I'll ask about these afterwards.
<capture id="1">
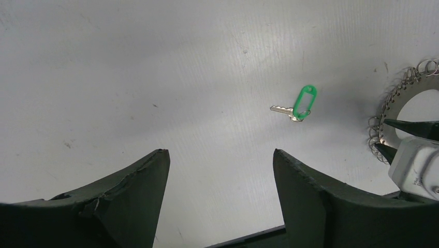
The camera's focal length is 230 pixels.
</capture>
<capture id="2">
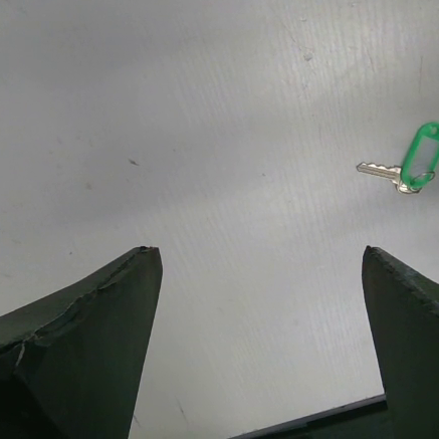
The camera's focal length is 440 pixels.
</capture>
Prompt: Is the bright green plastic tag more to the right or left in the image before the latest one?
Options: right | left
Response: right

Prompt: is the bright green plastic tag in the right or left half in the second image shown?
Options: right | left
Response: right

